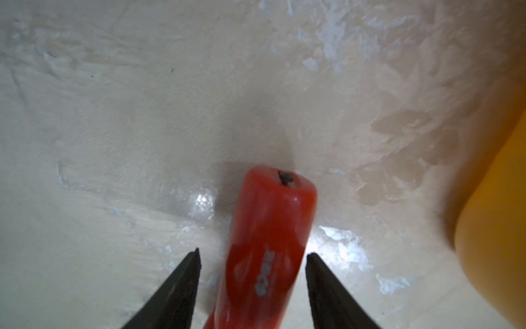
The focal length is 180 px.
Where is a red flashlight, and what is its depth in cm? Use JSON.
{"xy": [272, 220], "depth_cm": 7.4}
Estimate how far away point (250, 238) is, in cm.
7.8
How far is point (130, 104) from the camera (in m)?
0.099
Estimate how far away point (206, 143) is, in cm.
10.2
